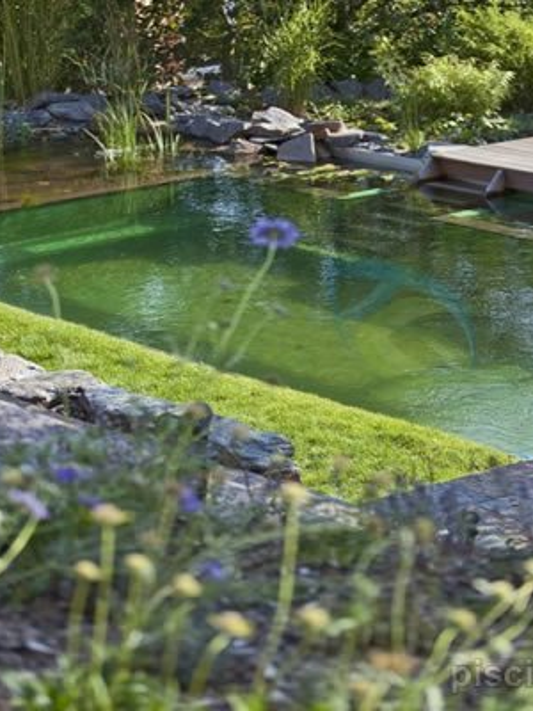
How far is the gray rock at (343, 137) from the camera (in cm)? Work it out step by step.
Edges: (320, 138), (365, 138)
True size ≈ 31.4 cm
Apparent size = 365 - 320 = 45 px
Focal length ≈ 1700 px
Distance = focal length × true size / apparent size = 1700 × 31.4 / 45 = 1186.2 cm
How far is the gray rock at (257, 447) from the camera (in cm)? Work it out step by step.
Edges: (204, 437), (297, 468)
True size ≈ 29.4 cm
Apparent size = √((297 - 204)² + (468 - 437)²) = 98 px
Distance = focal length × true size / apparent size = 1700 × 29.4 / 98 = 510.0 cm
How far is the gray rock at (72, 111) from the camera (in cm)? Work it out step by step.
Edges: (49, 113), (97, 110)
True size ≈ 37.2 cm
Apparent size = √((97 - 49)² + (113 - 110)²) = 48 px
Distance = focal length × true size / apparent size = 1700 × 37.2 / 48 = 1317.5 cm
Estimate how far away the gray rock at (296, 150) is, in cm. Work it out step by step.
Edges: (276, 150), (316, 150)
True size ≈ 27.8 cm
Apparent size = 316 - 276 = 40 px
Distance = focal length × true size / apparent size = 1700 × 27.8 / 40 = 1181.5 cm
